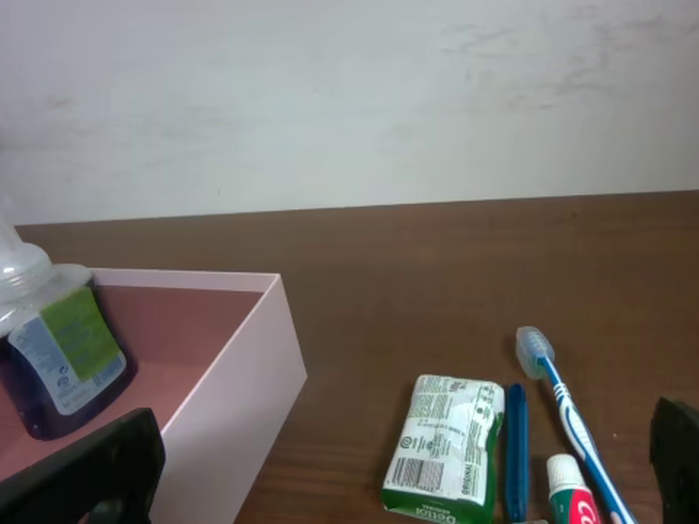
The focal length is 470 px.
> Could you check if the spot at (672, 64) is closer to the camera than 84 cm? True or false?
True
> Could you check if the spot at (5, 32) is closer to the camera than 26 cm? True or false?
False
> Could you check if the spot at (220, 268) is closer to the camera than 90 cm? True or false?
True
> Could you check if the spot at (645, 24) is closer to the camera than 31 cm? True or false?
False
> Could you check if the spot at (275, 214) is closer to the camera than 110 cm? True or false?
True
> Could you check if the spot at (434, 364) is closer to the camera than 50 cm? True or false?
True
